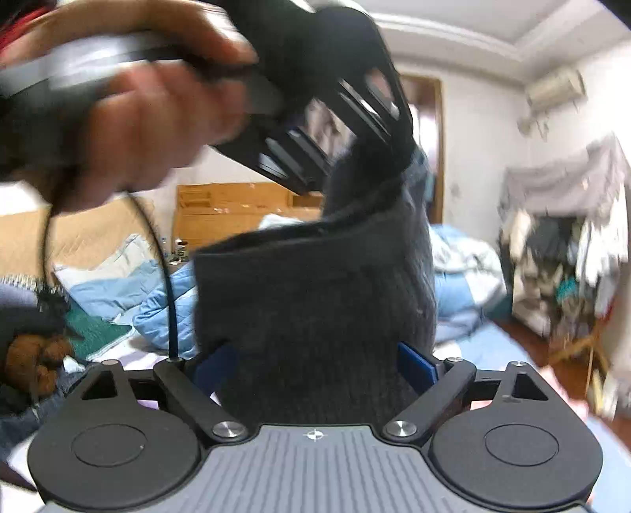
From this vantage point, how far off is the spot at pixel [507, 62]? A rough figure will do. Use a full sentence.
=> The camera sees the spot at pixel [507, 62] at a depth of 7ft.
So how far away from us is the spot at pixel [523, 126] in this picture? A rough figure will do. Use a full sentence.
=> From the lens, the spot at pixel [523, 126] is about 8ft away.
i need the depth for the spot at pixel [243, 202]
A rough figure will do. Use a full sentence.
=> The distance from the camera to the spot at pixel [243, 202] is 9ft.
Which is the closer of the two, the spot at pixel [542, 203] or the spot at pixel [161, 193]? Use a full sentence.
=> From the camera's viewpoint, the closer of the spot at pixel [542, 203] and the spot at pixel [161, 193] is the spot at pixel [542, 203].
Could you check if the spot at pixel [441, 104] is closer to the camera than 6ft? Answer yes or no.
=> No
